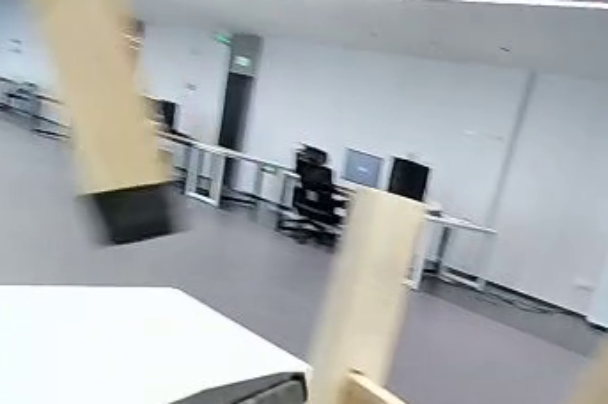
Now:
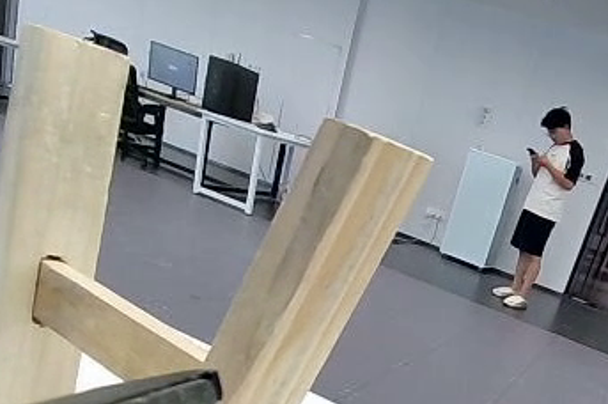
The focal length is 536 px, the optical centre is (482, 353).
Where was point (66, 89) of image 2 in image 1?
[381, 236]
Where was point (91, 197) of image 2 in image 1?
[386, 320]
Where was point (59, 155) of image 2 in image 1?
[370, 288]
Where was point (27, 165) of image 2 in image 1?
[348, 298]
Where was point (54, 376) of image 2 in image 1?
out of view
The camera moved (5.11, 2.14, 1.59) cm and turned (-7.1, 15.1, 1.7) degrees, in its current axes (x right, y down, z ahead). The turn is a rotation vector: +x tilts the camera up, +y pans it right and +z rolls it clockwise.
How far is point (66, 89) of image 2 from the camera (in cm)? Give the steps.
In image 1: (381, 236)
Lens distortion: small
With the camera's turn undone = (381, 236) rotated by (7.1, -15.1, -1.7) degrees = (211, 155)
Shift in x = 211 − 66 = 145 px
Pixels from centre = 211 − 482 = -271 px
Depth = (focal length × move right − pixels from centre × move ahead) ÷ shift = (536 × 5.11 − (-271) × 1.59) ÷ 145 = (2738.96 − (-430.89)) ÷ 145 = 3169.85 ÷ 145 = 21.9 cm
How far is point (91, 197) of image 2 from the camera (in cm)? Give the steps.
In image 1: (386, 320)
Lens distortion: small
With the camera's turn undone = (386, 320) rotated by (7.1, -15.1, -1.7) degrees = (224, 251)
Shift in x = 224 − 91 = 133 px
Pixels from centre = 224 − 482 = -258 px
Depth = (focal length × move right − pixels from centre × move ahead) ÷ shift = (536 × 5.11 − (-258) × 1.59) ÷ 133 = (2738.96 − (-410.22)) ÷ 133 = 3149.18 ÷ 133 = 23.7 cm
